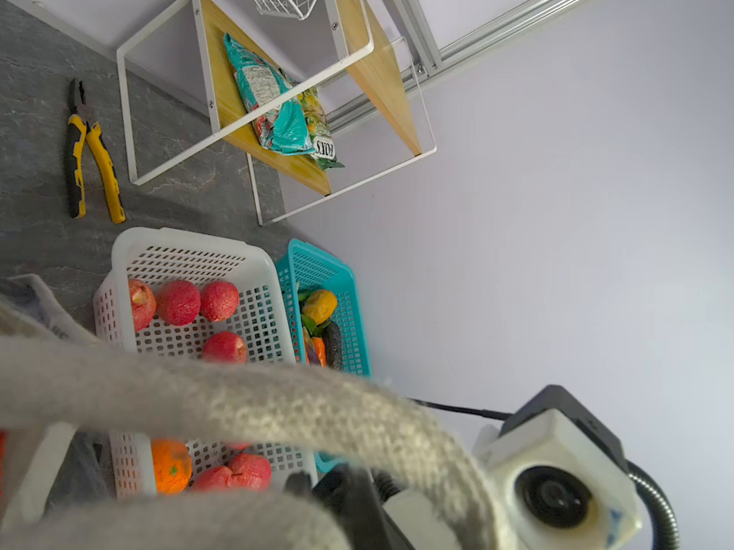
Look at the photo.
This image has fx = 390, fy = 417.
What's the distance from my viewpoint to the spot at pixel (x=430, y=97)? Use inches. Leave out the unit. 32.5
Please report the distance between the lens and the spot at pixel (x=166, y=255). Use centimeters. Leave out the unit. 42.7
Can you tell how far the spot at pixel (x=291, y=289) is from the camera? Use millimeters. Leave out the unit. 614
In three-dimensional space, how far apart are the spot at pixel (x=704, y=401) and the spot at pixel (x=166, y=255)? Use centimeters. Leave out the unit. 81.8
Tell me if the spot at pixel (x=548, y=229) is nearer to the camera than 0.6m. no
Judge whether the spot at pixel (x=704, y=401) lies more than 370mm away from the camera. yes
